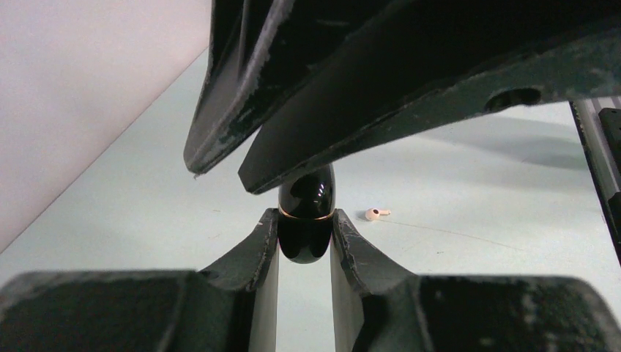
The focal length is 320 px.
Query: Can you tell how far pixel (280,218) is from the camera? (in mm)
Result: 124 mm
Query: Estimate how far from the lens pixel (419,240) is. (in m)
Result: 0.37 m
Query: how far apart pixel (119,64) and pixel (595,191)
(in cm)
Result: 72 cm
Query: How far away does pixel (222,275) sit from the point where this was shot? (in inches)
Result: 3 in
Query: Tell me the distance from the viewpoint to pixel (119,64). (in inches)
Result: 20 in
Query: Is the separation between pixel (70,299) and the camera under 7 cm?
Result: Yes
